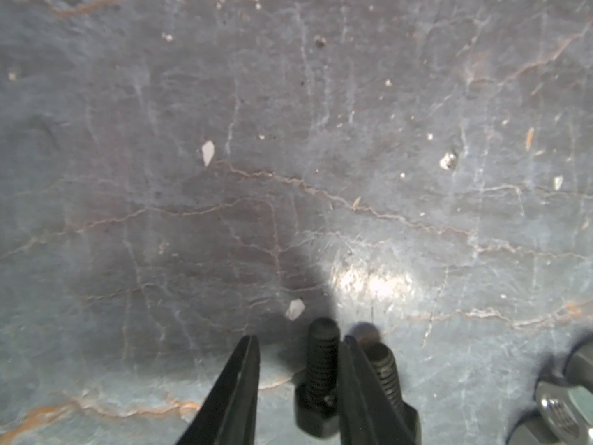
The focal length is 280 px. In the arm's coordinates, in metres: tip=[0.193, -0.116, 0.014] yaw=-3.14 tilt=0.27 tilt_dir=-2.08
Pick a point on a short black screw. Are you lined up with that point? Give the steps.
Short black screw: pixel (324, 330)
Where the gripper would land: (289, 336)
Gap right in the image ≈ 0.012 m
Gap up in the image ≈ 0.005 m
Image right, in the arm's axes = (cos(yaw), sin(yaw)) = (cos(-3.14), sin(-3.14)) = (-1.000, -0.002)
Image up, in the arm's axes = (-sin(yaw), cos(yaw)) = (0.002, -1.000)
Move = gap right × image right + gap up × image up = 0.012 × (-1.000, -0.002) + 0.005 × (0.002, -1.000) = (-0.012, -0.005) m
Goal = tip + move = (0.193, -0.116) + (-0.012, -0.005) = (0.181, -0.121) m
Distance to move = √((-0.012)² + (-0.005)²) = 0.013 m
Lined up (within 0.02 m)? 0.013 < 0.02, so yes
